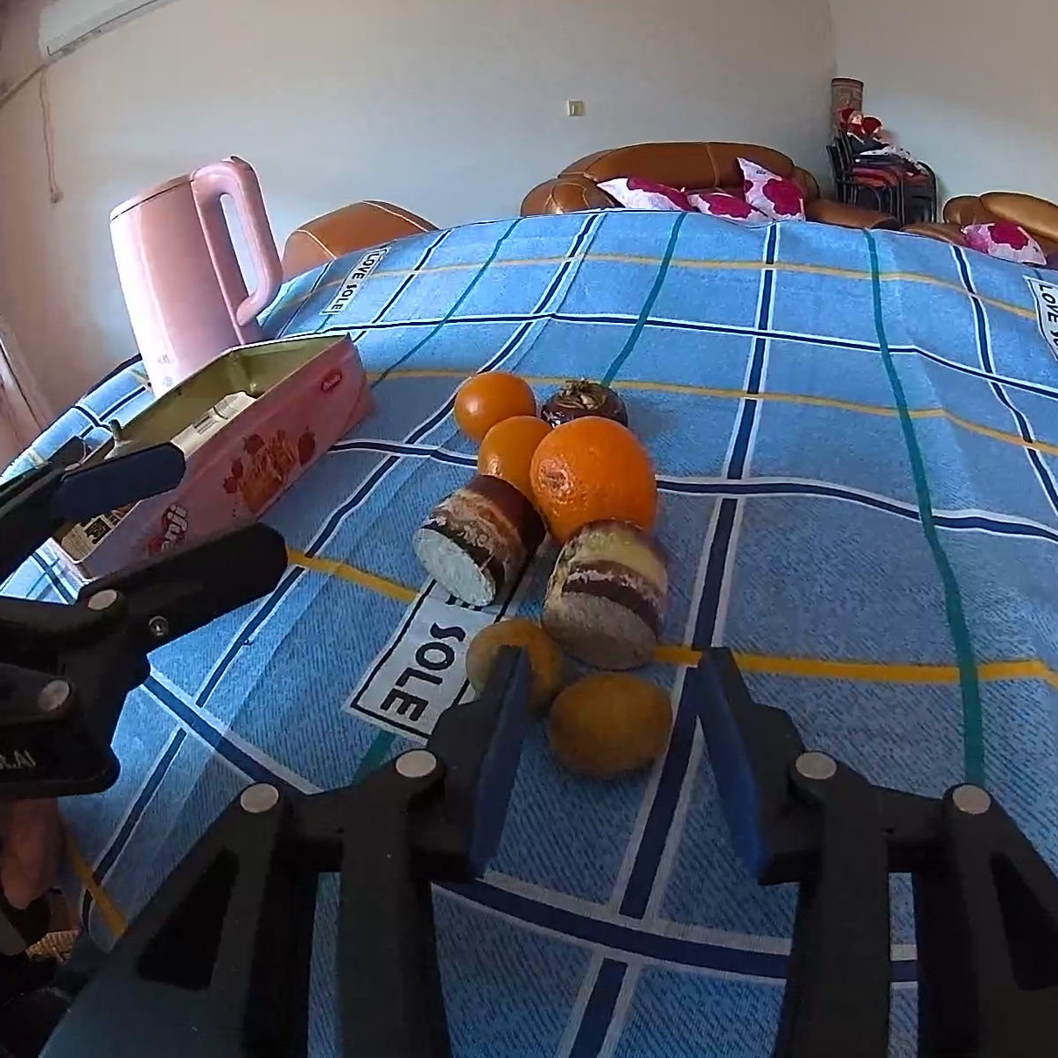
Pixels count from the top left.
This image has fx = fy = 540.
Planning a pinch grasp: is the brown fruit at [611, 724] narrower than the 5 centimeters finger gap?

yes

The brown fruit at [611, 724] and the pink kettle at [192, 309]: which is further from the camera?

the pink kettle

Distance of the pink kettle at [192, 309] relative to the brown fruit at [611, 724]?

about 52.5 centimeters

